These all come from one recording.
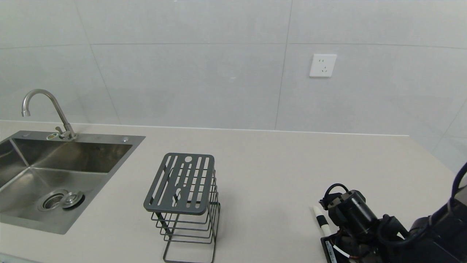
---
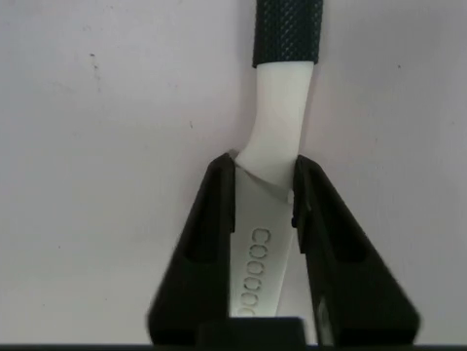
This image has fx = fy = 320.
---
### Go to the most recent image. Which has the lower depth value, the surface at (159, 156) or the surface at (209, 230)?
The surface at (209, 230)

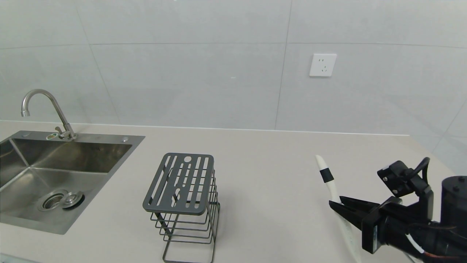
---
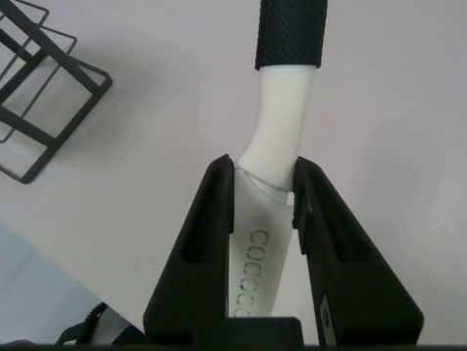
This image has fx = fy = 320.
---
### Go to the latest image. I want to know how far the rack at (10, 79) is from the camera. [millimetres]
About 347 millimetres

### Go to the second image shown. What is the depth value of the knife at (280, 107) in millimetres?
About 107 millimetres

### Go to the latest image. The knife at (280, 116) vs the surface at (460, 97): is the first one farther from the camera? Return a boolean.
False

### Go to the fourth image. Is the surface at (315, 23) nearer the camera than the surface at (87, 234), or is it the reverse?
The surface at (315, 23)

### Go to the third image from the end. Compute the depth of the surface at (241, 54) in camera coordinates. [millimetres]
About 108 millimetres

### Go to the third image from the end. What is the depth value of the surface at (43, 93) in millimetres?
About 114 millimetres

